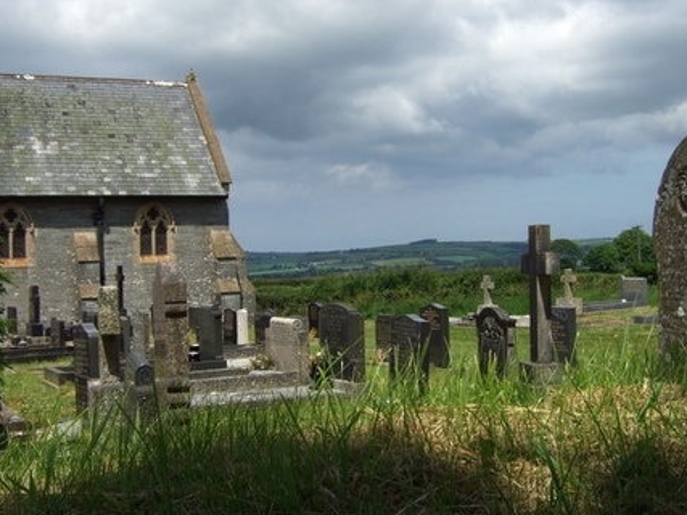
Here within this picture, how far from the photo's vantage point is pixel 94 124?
33.3 meters

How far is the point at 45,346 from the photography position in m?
21.5

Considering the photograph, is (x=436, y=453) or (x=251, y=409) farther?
(x=251, y=409)

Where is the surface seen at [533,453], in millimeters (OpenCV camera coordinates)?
(856, 880, 3892)

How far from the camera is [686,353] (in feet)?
17.9

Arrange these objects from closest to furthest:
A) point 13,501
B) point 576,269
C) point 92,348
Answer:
point 13,501 < point 92,348 < point 576,269

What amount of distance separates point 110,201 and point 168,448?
29.1 m

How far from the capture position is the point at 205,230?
33313 millimetres

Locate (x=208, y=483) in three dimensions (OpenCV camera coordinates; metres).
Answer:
(-0.54, 0.90, 3.45)

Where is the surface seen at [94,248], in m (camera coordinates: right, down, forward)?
(-8.95, -0.32, 31.02)

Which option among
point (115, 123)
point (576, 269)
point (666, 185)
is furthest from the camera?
point (576, 269)

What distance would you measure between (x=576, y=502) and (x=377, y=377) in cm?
174

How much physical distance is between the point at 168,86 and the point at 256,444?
111 ft

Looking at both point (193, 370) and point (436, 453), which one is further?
point (193, 370)

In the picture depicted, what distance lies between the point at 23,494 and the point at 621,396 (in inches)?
120

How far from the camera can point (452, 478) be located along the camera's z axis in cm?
363

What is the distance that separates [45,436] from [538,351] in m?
7.16

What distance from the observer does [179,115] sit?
34.9 metres

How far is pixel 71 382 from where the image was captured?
16501 millimetres

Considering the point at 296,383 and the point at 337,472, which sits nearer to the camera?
the point at 337,472

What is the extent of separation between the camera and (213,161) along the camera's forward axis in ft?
112

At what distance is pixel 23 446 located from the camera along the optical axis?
4583 mm

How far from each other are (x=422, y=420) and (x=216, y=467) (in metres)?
1.08
